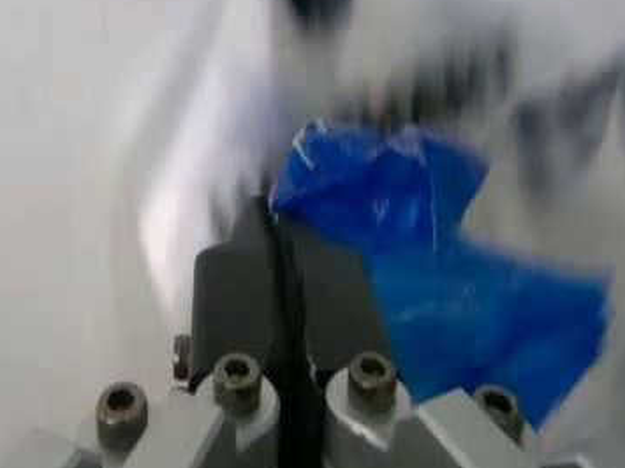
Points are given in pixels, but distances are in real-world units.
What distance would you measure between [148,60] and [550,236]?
28.3cm

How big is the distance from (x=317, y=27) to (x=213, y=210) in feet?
0.36

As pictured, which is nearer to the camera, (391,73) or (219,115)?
(219,115)

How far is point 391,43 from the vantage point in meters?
0.37

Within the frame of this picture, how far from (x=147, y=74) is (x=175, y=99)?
3.2cm

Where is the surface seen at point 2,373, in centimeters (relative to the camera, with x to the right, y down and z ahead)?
(-18.4, 6.3, 31.8)

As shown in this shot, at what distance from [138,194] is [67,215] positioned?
4.3 cm

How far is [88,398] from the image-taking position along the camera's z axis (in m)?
0.34

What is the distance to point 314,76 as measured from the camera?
34.9 cm

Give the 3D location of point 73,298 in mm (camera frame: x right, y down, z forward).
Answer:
(-145, 30, 331)

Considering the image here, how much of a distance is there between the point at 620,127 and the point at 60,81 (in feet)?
1.44

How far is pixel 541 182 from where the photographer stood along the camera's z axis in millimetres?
411

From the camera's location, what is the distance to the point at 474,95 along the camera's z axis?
1.276 ft

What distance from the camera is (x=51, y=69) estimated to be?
0.31 m

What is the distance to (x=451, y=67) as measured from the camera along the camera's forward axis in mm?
382

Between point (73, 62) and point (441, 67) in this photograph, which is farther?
point (441, 67)

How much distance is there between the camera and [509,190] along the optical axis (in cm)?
40.8

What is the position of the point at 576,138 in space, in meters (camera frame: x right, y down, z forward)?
(0.171, -0.047, 0.411)

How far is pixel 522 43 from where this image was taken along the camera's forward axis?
38.8 cm

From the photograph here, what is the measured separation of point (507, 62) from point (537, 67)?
2.0 centimetres
